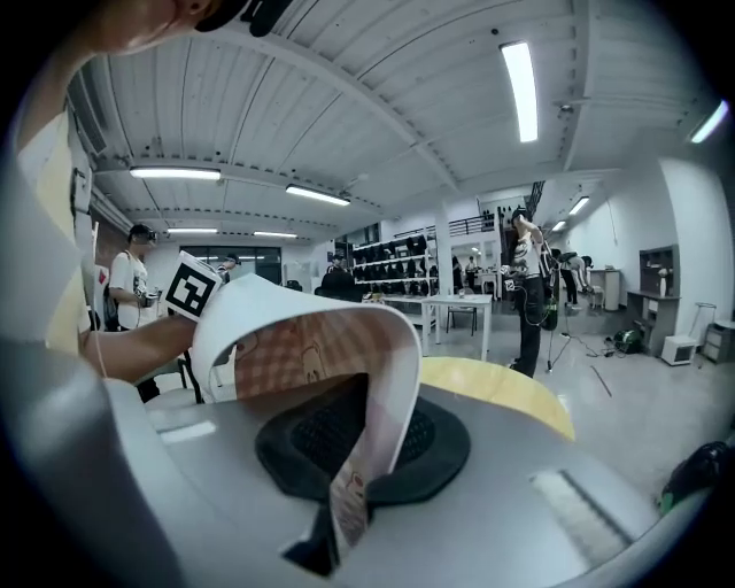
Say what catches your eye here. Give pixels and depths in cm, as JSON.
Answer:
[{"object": "tabletop", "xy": [507, 385], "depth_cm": 40.1}]

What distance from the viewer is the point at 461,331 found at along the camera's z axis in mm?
2933

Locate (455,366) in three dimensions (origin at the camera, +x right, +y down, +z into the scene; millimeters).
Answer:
(315, 286, 565)

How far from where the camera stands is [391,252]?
3.65 metres

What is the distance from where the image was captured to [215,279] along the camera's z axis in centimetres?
17.3

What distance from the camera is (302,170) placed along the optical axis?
2.40 metres

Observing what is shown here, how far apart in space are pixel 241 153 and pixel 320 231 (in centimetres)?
338.1

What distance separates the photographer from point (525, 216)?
4.147 ft

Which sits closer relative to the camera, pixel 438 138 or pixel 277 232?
pixel 438 138

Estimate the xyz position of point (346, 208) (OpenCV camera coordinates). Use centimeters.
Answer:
(-57.3, -202.3, 411.7)

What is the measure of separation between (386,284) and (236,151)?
356.1 centimetres

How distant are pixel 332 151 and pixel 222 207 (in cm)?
287.6

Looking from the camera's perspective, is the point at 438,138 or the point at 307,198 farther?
the point at 307,198

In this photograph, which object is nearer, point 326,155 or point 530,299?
point 530,299

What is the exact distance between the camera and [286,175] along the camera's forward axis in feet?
8.01

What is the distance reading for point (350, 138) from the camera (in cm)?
182.4

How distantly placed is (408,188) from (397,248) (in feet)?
4.23

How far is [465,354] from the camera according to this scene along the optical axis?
2055 mm
